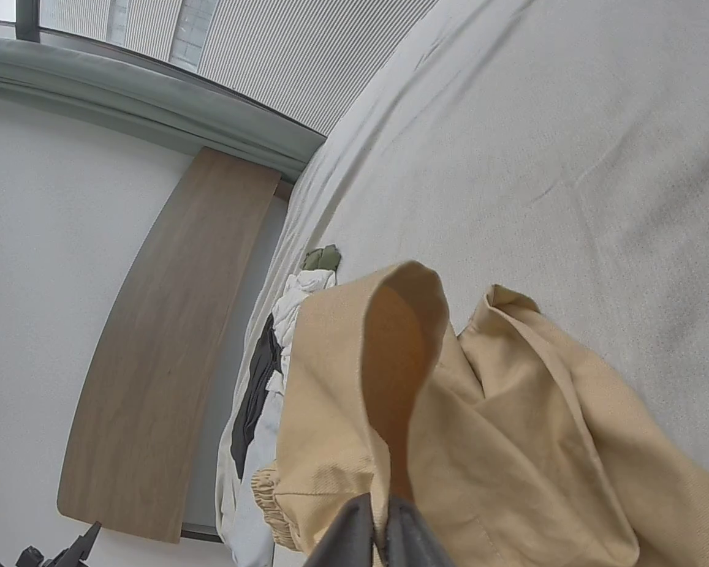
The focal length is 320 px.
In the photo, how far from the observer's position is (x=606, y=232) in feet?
0.493

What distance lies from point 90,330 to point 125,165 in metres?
0.765

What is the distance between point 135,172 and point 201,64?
540mm

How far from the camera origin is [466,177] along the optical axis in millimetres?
297

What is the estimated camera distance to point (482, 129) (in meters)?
0.304

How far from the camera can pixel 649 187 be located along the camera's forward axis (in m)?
0.132

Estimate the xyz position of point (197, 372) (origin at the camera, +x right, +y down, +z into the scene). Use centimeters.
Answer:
(-51.8, 27.5, 95.2)

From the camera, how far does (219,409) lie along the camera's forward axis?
37.65 inches

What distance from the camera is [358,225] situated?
516 mm

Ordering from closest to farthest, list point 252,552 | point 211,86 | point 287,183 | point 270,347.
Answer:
point 252,552 < point 270,347 < point 211,86 < point 287,183

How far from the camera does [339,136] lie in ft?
3.417

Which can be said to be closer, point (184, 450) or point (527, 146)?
point (527, 146)

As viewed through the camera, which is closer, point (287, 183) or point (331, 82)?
point (331, 82)

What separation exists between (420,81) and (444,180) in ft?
1.060

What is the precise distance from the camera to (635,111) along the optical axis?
0.151 meters

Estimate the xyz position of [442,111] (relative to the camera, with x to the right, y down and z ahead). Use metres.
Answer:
(0.115, -0.235, 0.400)

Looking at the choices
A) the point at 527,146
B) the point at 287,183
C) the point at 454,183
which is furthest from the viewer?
the point at 287,183

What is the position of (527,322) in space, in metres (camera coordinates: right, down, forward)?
(0.091, 0.019, 0.152)

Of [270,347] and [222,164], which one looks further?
[222,164]

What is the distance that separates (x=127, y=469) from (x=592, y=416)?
1.103 metres

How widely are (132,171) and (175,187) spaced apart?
10.17 inches

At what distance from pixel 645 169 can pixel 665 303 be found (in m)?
0.084

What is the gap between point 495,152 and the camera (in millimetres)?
270
